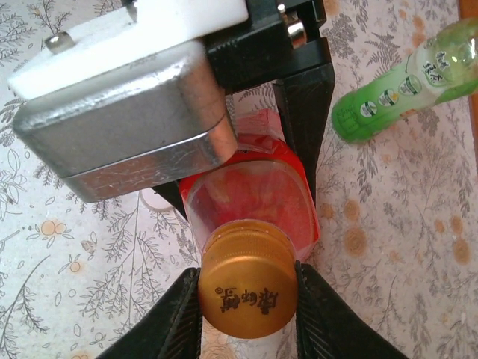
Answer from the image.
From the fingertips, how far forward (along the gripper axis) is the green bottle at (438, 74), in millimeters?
The remaining forward travel before the fingers are even with the green bottle at (438, 74) is 203 mm.
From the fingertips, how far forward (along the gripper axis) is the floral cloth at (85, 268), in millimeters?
The remaining forward travel before the fingers are even with the floral cloth at (85, 268) is 127 mm.
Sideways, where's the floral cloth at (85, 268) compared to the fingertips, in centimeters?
To be in line with the floral cloth at (85, 268), the fingertips should slide 14.3 cm left.
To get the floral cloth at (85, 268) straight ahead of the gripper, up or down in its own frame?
To aim directly at the floral cloth at (85, 268), the end effector must shift, in its own frame, down.
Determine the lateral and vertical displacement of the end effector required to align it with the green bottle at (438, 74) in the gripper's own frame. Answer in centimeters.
The in-plane displacement from the gripper axis to the green bottle at (438, 74) amounts to 17.5 cm right and 4.2 cm up.
